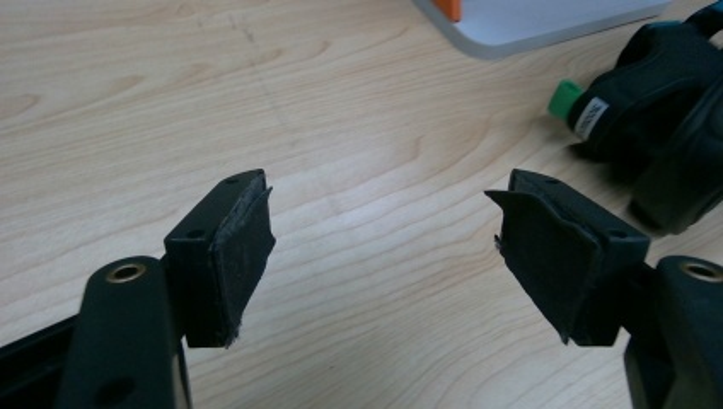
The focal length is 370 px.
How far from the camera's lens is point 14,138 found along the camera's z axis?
0.179 m

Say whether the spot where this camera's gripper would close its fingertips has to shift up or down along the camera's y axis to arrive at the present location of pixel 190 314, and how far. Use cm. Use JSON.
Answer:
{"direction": "down", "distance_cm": 2.7}

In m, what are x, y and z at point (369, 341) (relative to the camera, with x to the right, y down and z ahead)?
(0.003, 0.056, 0.152)

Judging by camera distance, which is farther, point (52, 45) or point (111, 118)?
point (52, 45)

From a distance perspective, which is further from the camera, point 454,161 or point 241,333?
point 454,161

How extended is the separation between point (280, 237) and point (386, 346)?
67 millimetres

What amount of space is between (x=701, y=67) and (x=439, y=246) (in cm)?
15.7

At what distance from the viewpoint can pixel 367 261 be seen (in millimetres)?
171

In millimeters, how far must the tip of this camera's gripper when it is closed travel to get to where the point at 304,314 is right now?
74

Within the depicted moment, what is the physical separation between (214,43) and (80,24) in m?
0.080

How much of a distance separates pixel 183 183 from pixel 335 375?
11.4 cm

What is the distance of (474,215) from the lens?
19.2 cm

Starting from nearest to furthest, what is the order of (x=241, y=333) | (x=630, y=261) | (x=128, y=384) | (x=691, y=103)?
(x=128, y=384) → (x=630, y=261) → (x=241, y=333) → (x=691, y=103)

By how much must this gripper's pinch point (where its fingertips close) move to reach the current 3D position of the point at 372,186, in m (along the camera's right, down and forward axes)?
(0.001, -0.005, 0.086)

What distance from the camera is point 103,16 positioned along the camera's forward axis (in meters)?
0.233

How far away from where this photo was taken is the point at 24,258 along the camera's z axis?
15.0cm

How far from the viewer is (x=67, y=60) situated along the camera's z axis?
0.210 m

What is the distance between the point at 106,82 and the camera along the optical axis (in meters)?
0.205

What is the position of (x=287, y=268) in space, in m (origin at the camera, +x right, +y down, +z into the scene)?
(-0.033, 0.028, 0.164)

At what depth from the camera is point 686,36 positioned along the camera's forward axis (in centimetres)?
19.8

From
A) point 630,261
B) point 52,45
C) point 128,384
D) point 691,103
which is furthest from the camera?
point 52,45

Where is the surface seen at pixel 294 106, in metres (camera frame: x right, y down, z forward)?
(-0.039, -0.057, 0.215)

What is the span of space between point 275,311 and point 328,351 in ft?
0.090

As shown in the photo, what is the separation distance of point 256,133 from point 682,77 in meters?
0.216

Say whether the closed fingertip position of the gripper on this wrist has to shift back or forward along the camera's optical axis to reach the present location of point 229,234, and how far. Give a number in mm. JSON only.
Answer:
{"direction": "back", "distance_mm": 30}

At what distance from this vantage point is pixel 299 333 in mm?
150
